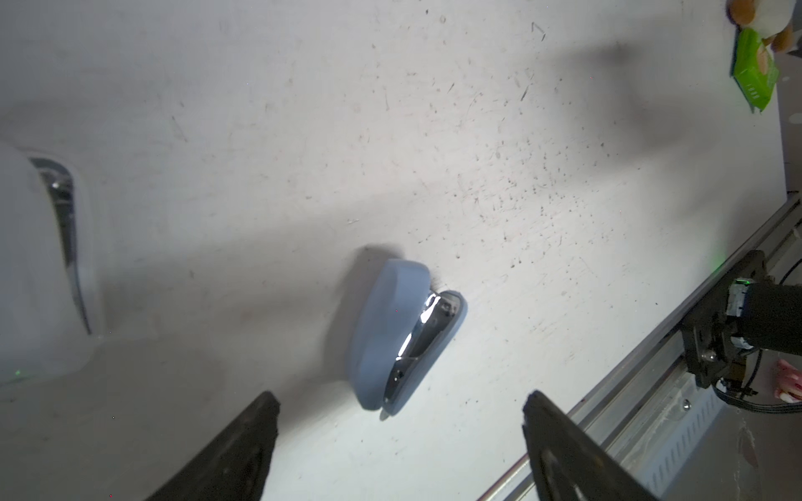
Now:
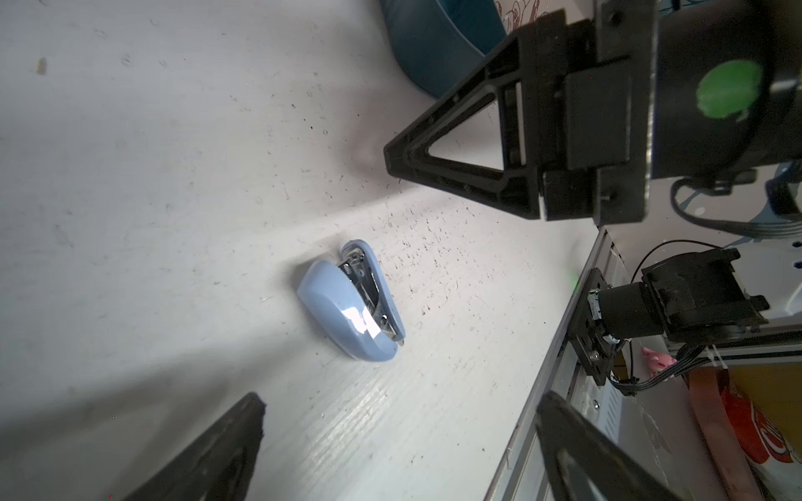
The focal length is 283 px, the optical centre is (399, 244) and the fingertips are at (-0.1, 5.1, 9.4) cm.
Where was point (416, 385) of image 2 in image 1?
[486, 337]
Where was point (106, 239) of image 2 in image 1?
[213, 136]
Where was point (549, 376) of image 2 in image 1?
[639, 361]
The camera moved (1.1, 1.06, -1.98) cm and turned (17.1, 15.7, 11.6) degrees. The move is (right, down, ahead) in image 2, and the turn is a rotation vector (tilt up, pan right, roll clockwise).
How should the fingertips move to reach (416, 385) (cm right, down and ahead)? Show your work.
In image 1: (486, 337)
Lens distortion: small
With the camera's turn undone = (486, 337) rotated by (-17.1, -15.7, -11.6) degrees = (440, 420)
Parallax in y = 420 − 385 = 35 px
Pixels from centre = 420 − 244 = 176 px
Depth = (focal length × move down − pixels from centre × move ahead) / parallax = (283 × 1.06 − 176 × (-1.98)) / 35 = (299.98 − (-348.48)) / 35 = 648.46 / 35 = 18.5 cm
Right of the camera ≈ 1.1 cm
Down from the camera ≈ 8.7 cm
From the fingertips = (right, down, depth) − fingertips = (1.1, 8.7, 18.5) − (-0.1, 5.1, 9.4) = (1.2, 3.6, 9.1) cm
Between the fingers? no
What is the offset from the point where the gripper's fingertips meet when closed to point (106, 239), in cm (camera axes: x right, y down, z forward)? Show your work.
In image 1: (213, 136)
Lens distortion: small
With the camera's turn undone = (213, 136) rotated by (-17.1, -15.7, -11.6) degrees = (75, 265)
Parallax in x = 75 − 106 = -31 px
Pixels from centre = 75 − 399 = -324 px
Depth = (focal length × move right − pixels from centre × move ahead) / parallax = (283 × 1.1 − (-324) × (-1.98)) / (-31) = (311.3 − 641.52) / (-31) = -330.22 / (-31) = 10.7 cm
Right of the camera = (x − centre x) × depth / focal length = (106 − 399) × 10.7 / 283 = -11.1 cm
Down from the camera = (y − centre y) × depth / focal length = (239 − 244) × 10.7 / 283 = -0.2 cm
From the fingertips = (right, down, depth) − fingertips = (-11.1, -0.2, 10.7) − (-0.1, 5.1, 9.4) = (-11.0, -5.3, 1.3) cm
Between the fingers? no
